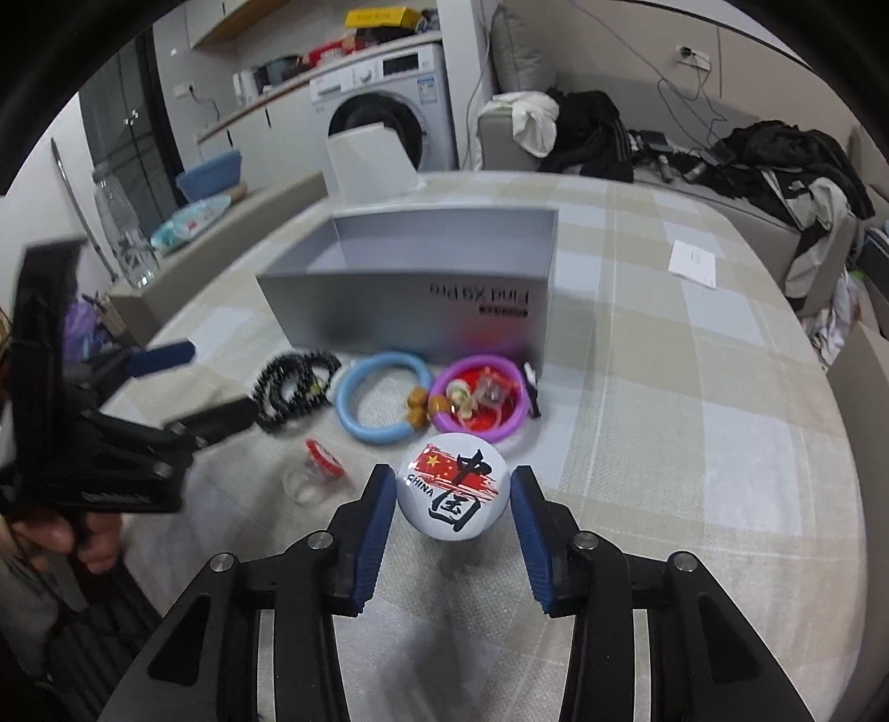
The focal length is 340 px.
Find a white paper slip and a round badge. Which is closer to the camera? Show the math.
White paper slip: pixel (689, 261), depth ≈ 26.1 cm
Round badge: pixel (452, 477), depth ≈ 11.5 cm
Compare the depths: 11.5 < 26.1
Closer: round badge
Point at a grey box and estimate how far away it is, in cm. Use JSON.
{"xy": [439, 284], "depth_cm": 15.9}
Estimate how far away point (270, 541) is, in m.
0.136
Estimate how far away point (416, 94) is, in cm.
89.9
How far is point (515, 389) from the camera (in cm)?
16.0
